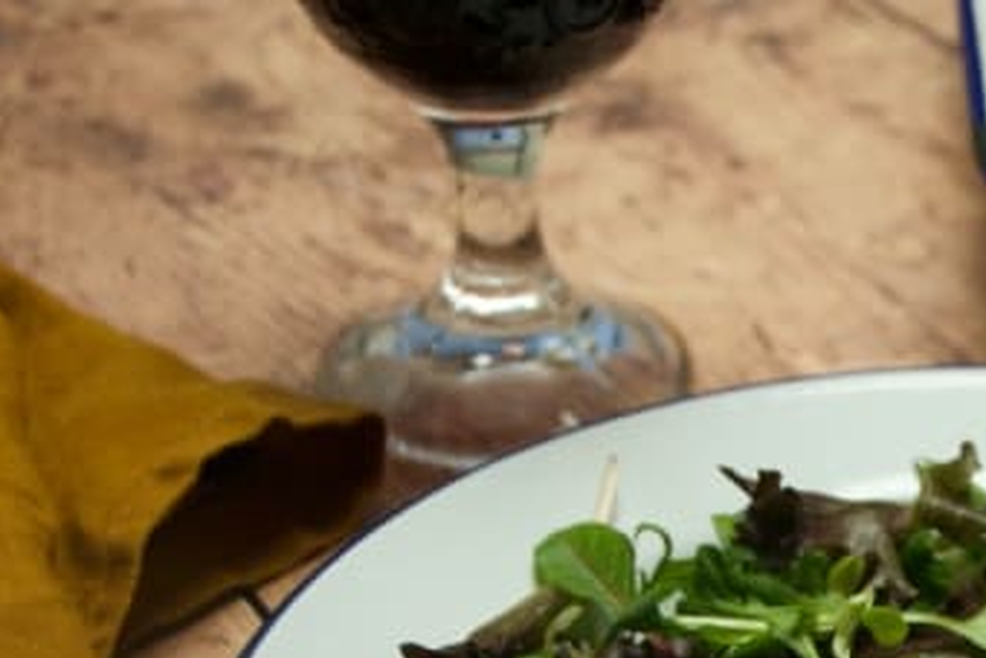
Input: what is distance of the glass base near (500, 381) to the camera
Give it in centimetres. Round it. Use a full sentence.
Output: The glass base near (500, 381) lies at roughly 69 centimetres from the camera.
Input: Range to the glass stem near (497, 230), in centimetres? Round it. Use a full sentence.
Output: In camera coordinates, the glass stem near (497, 230) has a depth of 69 centimetres.
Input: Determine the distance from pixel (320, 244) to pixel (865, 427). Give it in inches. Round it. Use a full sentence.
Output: The distance from pixel (320, 244) to pixel (865, 427) is 7 inches.
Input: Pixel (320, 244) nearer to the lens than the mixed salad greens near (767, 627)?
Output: No
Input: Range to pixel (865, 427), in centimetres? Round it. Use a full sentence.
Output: The range from the camera to pixel (865, 427) is 63 centimetres.
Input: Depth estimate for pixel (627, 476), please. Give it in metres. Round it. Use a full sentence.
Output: Pixel (627, 476) lies at roughly 0.61 metres from the camera.
